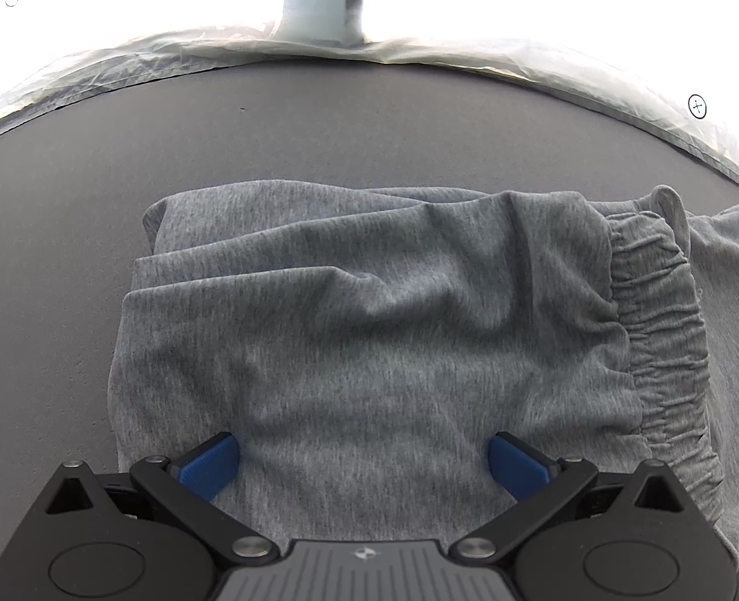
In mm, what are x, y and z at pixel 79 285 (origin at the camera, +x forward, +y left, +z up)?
(185, 177, 15)

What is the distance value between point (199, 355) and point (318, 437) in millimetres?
55

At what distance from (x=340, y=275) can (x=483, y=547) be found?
0.356 ft

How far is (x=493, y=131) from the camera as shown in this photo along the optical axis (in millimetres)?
247

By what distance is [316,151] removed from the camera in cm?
23.0

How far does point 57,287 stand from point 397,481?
23.3 cm

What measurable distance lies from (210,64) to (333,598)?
405mm

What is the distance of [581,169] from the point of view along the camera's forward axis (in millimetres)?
235

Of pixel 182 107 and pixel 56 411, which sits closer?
pixel 56 411

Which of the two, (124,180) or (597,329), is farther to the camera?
(124,180)

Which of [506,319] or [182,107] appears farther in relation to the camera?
[182,107]

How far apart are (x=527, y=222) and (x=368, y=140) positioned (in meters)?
0.136

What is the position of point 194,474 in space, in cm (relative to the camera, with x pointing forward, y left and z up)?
(9.2, 5.0, -4.8)

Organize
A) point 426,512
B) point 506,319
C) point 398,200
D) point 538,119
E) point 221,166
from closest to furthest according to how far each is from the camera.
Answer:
point 426,512 < point 506,319 < point 398,200 < point 221,166 < point 538,119

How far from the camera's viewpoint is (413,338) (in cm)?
14.9

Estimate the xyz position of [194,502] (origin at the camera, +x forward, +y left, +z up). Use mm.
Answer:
(68, 38, -43)

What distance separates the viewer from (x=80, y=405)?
0.493ft

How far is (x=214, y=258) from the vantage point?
0.138 m

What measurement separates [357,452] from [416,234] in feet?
0.301

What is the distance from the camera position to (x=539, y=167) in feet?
0.758

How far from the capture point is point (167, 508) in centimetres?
6.4

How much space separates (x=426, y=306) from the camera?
0.147 m

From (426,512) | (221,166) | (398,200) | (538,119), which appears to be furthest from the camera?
(538,119)
